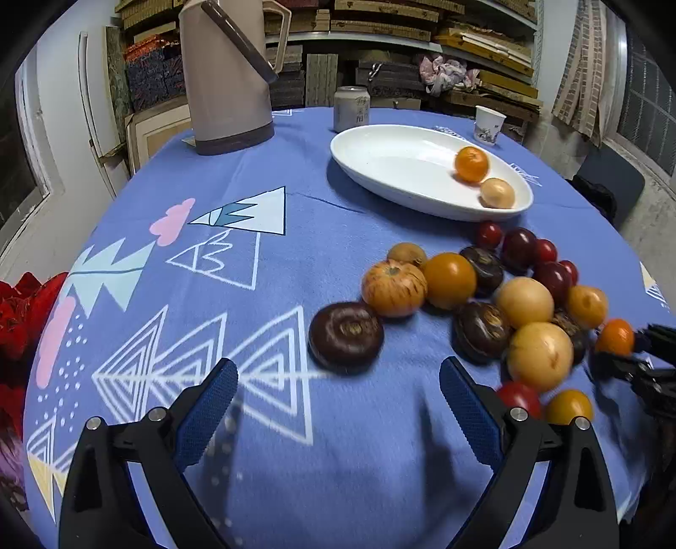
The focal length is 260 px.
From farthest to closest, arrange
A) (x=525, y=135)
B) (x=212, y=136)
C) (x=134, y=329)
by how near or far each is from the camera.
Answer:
(x=525, y=135), (x=212, y=136), (x=134, y=329)

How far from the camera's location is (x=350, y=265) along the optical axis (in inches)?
7.69

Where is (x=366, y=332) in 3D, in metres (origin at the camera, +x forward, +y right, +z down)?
(0.138, 0.015, 0.024)

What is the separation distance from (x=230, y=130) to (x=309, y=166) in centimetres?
18.1

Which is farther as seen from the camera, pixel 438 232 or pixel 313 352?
pixel 438 232

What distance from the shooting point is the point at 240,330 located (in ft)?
0.514

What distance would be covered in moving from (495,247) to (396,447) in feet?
0.610

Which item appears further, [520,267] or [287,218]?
[287,218]

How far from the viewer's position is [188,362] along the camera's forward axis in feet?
0.458

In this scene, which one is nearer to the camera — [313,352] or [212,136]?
[313,352]

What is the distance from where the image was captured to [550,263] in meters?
0.157

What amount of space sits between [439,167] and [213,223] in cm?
29.9

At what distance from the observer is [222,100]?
0.307 m

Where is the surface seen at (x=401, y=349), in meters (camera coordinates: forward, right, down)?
(0.150, 0.037, 0.037)

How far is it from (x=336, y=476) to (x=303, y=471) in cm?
1.7

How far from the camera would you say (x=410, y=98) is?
3.672 feet

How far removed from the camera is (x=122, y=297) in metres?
0.169

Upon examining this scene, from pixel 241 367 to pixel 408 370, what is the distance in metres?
0.098

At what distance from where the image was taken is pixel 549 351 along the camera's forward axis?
106mm

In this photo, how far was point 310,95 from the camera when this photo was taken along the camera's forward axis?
1098 mm

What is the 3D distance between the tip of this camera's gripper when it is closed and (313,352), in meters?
0.016

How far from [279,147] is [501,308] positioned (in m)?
0.381

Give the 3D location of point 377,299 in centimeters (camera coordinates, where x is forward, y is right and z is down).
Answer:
(14.8, 2.2, 0.7)

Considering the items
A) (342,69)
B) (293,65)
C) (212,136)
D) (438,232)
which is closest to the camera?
(438,232)

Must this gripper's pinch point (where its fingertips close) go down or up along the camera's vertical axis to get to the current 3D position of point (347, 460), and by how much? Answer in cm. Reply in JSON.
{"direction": "down", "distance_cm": 5.1}

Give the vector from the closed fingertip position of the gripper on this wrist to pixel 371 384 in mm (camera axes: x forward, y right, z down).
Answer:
(5, 18, 19)

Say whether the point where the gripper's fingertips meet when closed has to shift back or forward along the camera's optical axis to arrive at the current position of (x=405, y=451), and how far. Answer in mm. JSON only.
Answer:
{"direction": "back", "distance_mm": 20}
